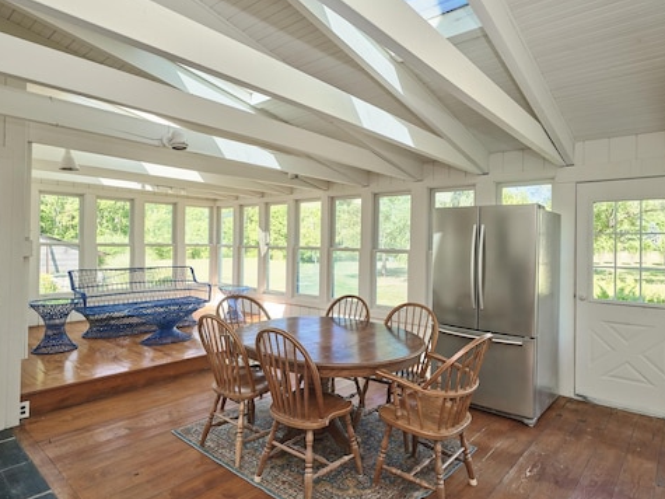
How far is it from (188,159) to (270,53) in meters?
1.45

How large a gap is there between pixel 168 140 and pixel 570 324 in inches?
152

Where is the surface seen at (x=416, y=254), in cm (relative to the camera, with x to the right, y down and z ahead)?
(98, 6, 457)

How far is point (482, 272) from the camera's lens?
3281 mm

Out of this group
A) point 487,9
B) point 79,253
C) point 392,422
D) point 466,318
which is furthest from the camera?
point 79,253

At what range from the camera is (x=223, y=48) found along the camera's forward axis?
1.97 metres

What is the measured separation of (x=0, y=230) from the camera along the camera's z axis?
294 centimetres

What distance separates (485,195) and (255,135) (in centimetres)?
245

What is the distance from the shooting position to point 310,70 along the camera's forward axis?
3.20 metres

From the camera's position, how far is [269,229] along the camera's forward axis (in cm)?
658

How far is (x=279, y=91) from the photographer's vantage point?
2.19m

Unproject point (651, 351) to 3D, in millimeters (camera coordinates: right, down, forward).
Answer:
(2685, 854, 3185)

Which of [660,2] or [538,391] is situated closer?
[660,2]

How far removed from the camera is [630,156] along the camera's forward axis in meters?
3.30

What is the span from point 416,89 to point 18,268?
10.5 ft

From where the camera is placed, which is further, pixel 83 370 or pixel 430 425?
pixel 83 370

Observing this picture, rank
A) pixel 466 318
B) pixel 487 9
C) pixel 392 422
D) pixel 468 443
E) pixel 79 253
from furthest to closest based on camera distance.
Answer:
pixel 79 253
pixel 466 318
pixel 468 443
pixel 392 422
pixel 487 9

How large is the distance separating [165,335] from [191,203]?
308 centimetres

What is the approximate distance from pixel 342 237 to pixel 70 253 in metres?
4.00

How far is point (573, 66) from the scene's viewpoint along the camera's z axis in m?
2.61

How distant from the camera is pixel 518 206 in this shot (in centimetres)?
311

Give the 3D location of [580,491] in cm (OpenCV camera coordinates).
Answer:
(143, 139, 217)

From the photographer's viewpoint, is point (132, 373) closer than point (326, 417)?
No
